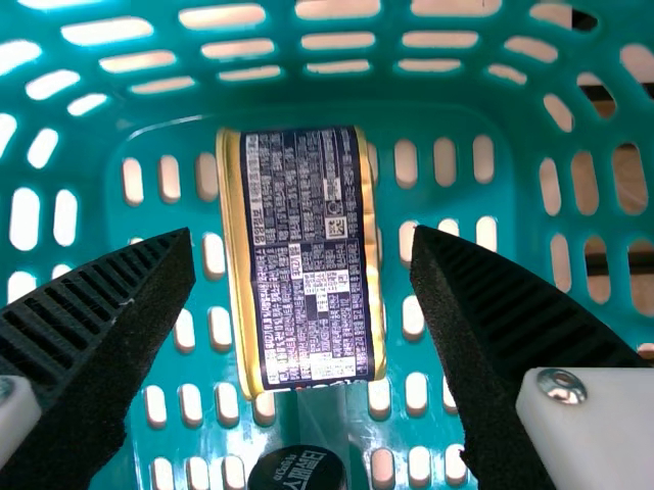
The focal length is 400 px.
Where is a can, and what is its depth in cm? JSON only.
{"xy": [307, 266], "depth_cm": 14.1}
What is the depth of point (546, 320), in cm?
8.7
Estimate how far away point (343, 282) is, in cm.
14.1
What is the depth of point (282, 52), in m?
0.149
